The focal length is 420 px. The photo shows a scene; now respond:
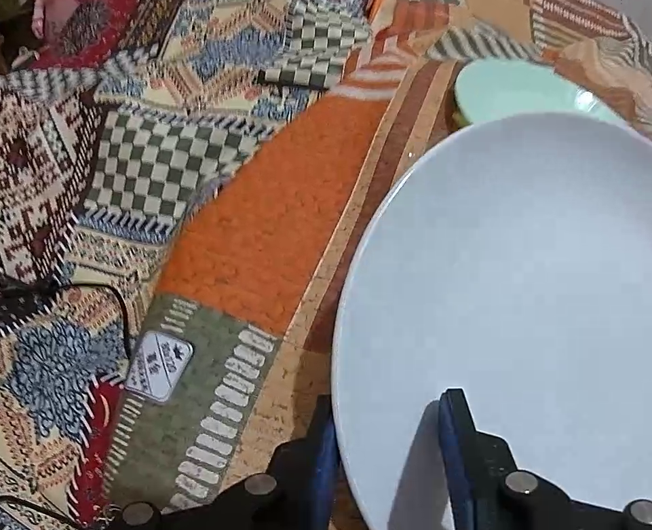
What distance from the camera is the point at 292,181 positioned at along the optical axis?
8.96 inches

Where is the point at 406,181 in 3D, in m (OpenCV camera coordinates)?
(0.025, -0.026, 0.128)

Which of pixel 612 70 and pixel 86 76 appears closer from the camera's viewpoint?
pixel 86 76

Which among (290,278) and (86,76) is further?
(86,76)

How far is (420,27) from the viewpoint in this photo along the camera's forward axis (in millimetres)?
428

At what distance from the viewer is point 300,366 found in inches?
6.26

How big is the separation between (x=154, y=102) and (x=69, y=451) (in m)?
0.315

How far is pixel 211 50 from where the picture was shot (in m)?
0.432

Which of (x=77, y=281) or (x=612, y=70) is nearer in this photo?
(x=77, y=281)

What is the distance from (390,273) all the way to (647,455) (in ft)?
0.400

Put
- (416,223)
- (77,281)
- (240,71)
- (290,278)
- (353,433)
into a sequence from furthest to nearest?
(240,71), (77,281), (290,278), (416,223), (353,433)

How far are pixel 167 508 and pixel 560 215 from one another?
176 millimetres

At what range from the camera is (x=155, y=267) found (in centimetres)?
34.7

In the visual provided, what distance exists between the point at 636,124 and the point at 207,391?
412mm

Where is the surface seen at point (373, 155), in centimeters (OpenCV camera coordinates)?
(2.6, -6.3, 23.5)

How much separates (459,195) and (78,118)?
401 millimetres

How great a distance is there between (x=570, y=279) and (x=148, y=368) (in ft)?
0.538

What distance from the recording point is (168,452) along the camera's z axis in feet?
0.417

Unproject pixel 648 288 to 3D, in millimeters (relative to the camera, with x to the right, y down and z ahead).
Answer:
(132, 7, 134)

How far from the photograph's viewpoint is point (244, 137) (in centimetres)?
37.2

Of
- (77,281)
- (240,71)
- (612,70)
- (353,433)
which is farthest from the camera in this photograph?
(612,70)

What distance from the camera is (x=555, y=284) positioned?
0.136m

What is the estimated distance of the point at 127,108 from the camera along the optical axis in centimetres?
35.6
